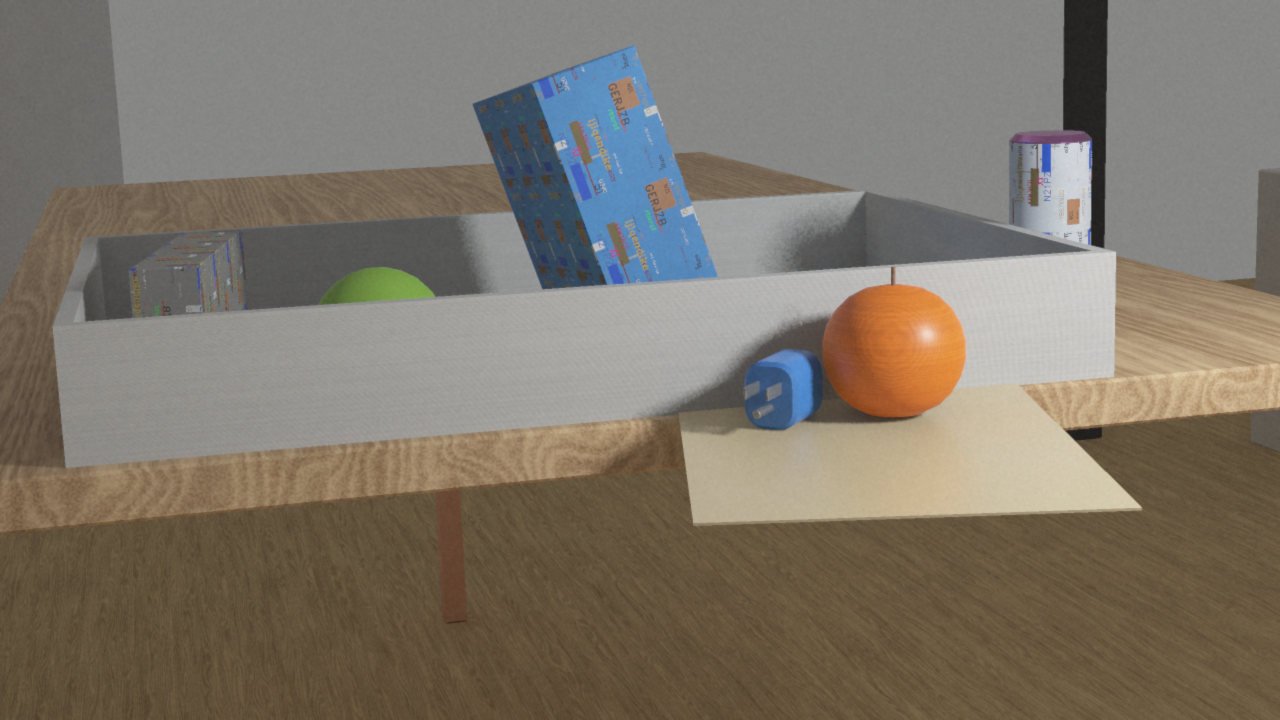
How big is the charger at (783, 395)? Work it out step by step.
Actual size ≈ 4.3 cm
Endpoints: (783, 350), (783, 429)
Size in the image = 429 - 350 = 79 px
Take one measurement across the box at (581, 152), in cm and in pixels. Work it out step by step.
Actual size ≈ 12.7 cm
Endpoints: (553, 74), (628, 282)
Size in the image = √((628 - 553)² + (282 - 74)²) = 221 px
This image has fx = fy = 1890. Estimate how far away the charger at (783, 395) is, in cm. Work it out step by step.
Depth = focal length · actual size / size in the image = 1890 · 4.3 / 79 = 102.9 cm
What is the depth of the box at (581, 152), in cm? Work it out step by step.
Depth = focal length · actual size / size in the image = 1890 · 12.7 / 221 = 108.6 cm
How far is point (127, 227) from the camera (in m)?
2.067
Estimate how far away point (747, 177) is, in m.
2.384
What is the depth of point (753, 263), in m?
1.468
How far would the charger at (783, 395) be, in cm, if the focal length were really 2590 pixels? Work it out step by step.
Depth = focal length · actual size / size in the image = 2590 · 4.3 / 79 = 141.0 cm
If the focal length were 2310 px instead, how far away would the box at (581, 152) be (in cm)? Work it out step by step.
Depth = focal length · actual size / size in the image = 2310 · 12.7 / 221 = 132.7 cm
